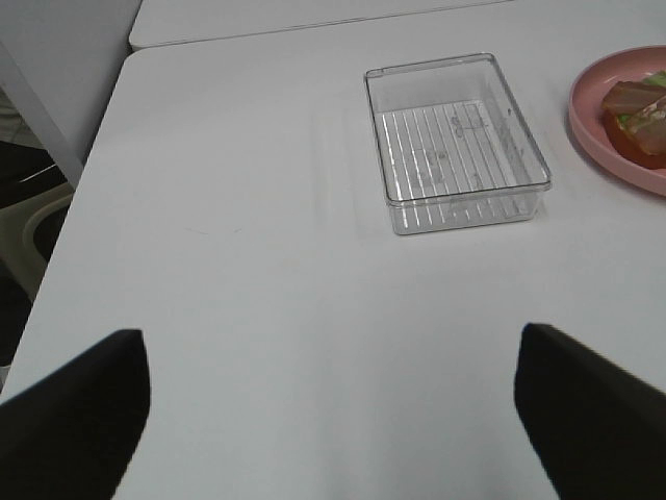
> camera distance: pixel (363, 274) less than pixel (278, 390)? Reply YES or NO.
NO
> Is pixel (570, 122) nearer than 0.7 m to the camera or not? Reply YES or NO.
YES
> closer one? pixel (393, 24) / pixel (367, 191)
pixel (367, 191)
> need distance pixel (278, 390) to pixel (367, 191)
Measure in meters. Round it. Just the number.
0.21
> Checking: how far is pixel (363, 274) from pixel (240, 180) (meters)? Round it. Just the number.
0.17
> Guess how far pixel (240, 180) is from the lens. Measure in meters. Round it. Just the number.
0.52
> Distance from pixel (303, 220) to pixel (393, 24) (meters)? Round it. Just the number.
0.34
